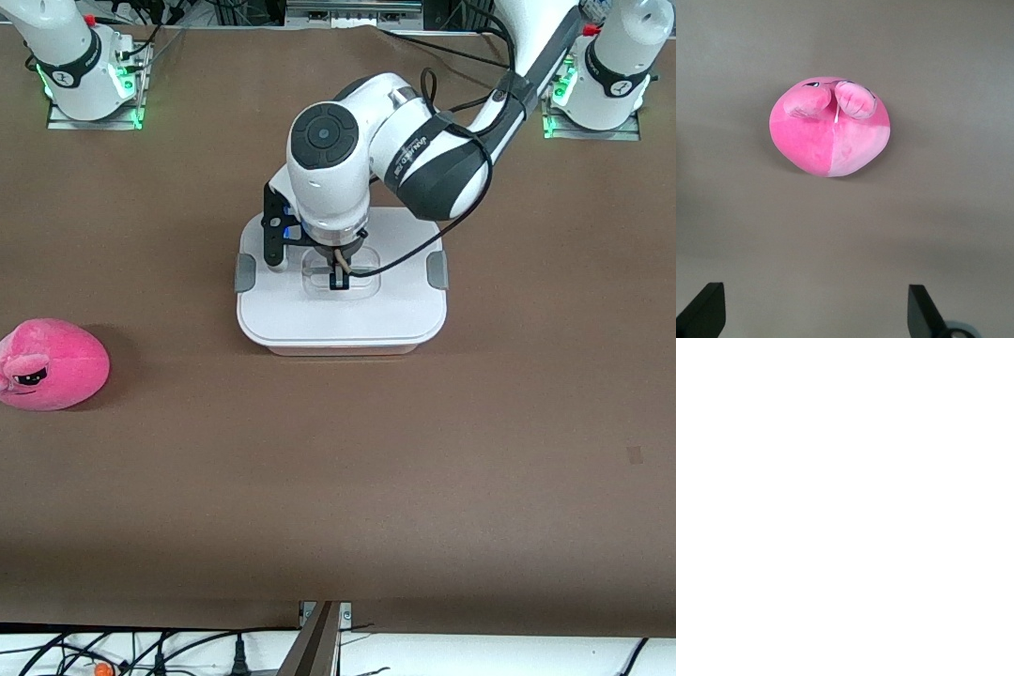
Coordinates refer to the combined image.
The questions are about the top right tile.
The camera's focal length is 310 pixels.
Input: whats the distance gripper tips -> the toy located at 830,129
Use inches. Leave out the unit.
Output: 11.1
